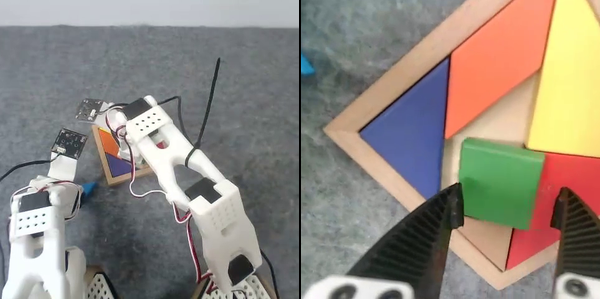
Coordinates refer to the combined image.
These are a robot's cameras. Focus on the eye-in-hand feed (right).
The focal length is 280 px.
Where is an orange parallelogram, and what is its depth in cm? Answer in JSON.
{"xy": [496, 62], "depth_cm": 11.0}
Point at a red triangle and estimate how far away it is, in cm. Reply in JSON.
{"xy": [584, 187], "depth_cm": 13.3}
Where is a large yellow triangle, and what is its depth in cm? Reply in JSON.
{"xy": [590, 93], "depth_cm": 11.7}
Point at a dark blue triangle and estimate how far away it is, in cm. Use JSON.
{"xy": [410, 131], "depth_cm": 11.9}
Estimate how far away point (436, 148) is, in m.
0.122
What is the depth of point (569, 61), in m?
0.112
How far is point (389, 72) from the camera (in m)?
0.109
